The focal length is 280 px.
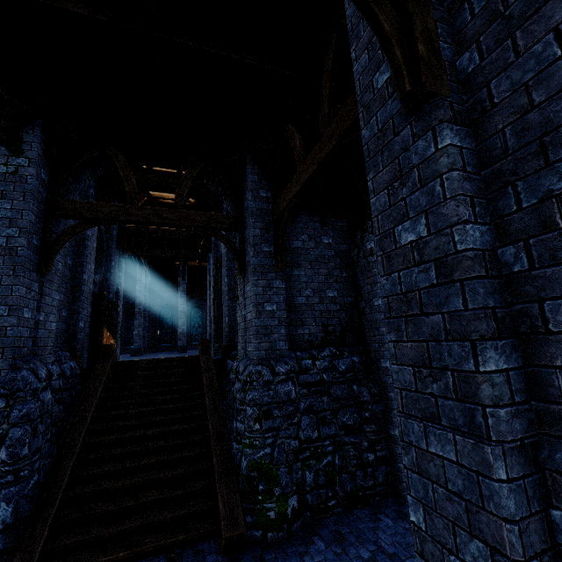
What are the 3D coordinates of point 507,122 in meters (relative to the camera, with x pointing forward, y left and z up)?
(1.82, -1.46, 1.02)

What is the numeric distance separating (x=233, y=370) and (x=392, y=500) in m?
4.79

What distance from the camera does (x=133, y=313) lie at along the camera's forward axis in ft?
91.2

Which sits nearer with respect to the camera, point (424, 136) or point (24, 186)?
point (424, 136)

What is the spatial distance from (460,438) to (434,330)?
675mm

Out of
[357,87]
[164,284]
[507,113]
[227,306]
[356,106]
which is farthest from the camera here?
[164,284]

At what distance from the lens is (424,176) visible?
2064mm

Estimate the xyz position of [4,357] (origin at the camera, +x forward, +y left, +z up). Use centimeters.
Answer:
(491, 483, -134)

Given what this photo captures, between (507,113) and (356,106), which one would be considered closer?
(507,113)

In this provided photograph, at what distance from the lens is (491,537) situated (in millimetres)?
1582

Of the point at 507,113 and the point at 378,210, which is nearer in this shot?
the point at 507,113

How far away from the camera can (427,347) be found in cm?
202

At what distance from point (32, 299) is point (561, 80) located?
311 inches

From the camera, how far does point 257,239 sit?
23.0 ft

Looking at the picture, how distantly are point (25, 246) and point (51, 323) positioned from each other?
2.07 meters

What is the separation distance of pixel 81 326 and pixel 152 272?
20940mm

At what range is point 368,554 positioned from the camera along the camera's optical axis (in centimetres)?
475

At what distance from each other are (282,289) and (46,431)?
5575 mm

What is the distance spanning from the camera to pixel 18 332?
5.17 m

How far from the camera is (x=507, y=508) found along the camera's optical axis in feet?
4.99

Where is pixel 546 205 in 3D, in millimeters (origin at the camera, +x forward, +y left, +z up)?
(1613, -1525, 431)

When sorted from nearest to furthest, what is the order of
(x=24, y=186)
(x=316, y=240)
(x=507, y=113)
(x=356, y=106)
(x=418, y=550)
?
(x=507, y=113), (x=418, y=550), (x=356, y=106), (x=24, y=186), (x=316, y=240)

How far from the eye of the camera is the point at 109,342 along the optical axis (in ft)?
38.7
